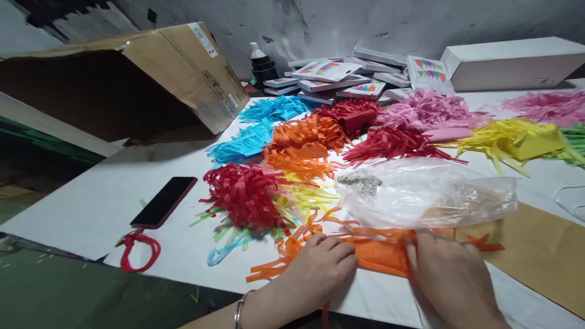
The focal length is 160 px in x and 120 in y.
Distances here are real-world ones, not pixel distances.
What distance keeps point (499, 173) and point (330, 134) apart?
41.3cm

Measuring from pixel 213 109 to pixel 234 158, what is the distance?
0.26 metres

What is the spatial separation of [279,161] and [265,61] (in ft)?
2.69

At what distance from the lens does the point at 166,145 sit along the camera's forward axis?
0.71m

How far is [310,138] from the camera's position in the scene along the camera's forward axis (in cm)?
44.1

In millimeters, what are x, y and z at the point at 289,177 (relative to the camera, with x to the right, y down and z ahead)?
(-3, 40, 369)

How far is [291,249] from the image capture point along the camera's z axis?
282 millimetres

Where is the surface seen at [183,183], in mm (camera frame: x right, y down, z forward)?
(-285, 69, 489)

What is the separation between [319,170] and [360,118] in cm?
23.7

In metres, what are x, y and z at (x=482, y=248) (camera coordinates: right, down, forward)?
(0.307, 0.181, 0.193)

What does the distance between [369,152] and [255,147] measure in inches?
12.74

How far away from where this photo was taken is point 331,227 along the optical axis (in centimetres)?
29.5

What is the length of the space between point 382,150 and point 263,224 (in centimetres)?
35.7

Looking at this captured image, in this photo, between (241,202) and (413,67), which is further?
(413,67)

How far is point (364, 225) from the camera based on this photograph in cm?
27.4

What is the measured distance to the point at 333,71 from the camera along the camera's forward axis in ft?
1.87

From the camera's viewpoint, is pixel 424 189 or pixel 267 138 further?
pixel 267 138

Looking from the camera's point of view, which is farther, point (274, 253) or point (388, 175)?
point (388, 175)

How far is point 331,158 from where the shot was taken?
425mm

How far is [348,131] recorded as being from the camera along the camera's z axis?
430mm

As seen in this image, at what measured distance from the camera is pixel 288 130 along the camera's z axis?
0.46m
